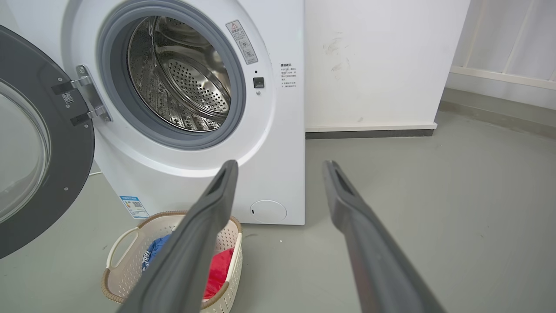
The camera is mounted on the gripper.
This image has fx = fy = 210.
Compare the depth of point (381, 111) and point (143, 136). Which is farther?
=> Between point (381, 111) and point (143, 136), the object deeper in the scene is point (381, 111).
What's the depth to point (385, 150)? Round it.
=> The depth at point (385, 150) is 103 cm.
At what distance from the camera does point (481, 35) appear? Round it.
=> The range from the camera to point (481, 35) is 119 cm.
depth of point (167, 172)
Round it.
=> The estimated depth of point (167, 172) from the camera is 61 cm.
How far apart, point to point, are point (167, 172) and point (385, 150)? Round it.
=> The estimated distance from point (385, 150) to point (167, 172) is 94 cm.
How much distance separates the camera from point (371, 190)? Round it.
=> The depth at point (371, 190) is 83 cm.
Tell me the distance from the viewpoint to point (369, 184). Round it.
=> The depth of point (369, 184) is 86 cm.
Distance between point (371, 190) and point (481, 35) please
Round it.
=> The real-world distance between point (371, 190) and point (481, 35) is approximately 124 cm.
